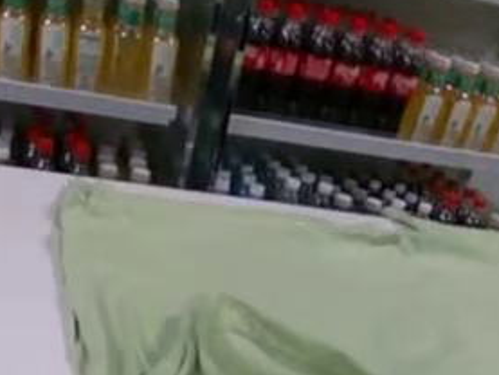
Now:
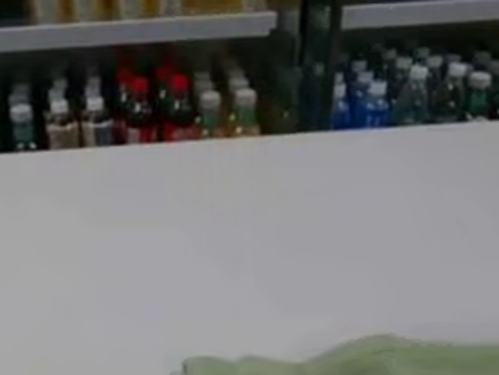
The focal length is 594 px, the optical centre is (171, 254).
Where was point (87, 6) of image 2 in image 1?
[10, 65]
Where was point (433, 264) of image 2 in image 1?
[186, 278]
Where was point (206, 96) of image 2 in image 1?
[105, 166]
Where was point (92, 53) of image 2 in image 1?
[9, 109]
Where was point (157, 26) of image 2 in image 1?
[70, 96]
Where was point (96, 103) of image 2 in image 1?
[3, 152]
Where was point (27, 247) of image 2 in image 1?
out of view
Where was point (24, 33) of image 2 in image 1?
out of view
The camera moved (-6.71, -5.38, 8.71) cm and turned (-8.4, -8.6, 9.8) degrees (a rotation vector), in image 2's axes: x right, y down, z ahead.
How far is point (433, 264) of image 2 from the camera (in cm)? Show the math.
Match in image 1: (186, 278)
Lens distortion: small
With the camera's turn undone = (186, 278) rotated by (8.4, 8.6, -9.8) degrees = (273, 180)
Parallax in x = 273 - 433 = -160 px
Pixels from centre = 273 - 171 = 102 px
Depth = (focal length * move right - pixels from centre * move ahead) / parallax = (594 * (-6.71) - 102 * 8.71) / (-160) = (-3985.74 - 888.42) / (-160) = -4874.16 / (-160) = 30.5 cm
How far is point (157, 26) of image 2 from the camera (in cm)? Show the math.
Match in image 1: (70, 96)
Lens distortion: small
With the camera's turn undone = (70, 96) rotated by (8.4, 8.6, -9.8) degrees = (123, 15)
Parallax in x = 123 - 157 = -34 px
Pixels from centre = 123 - 171 = -48 px
Depth = (focal length * move right - pixels from centre * move ahead) / parallax = (594 * (-6.71) - (-48) * 8.71) / (-34) = (-3985.74 - (-418.08)) / (-34) = -3567.66 / (-34) = 104.9 cm
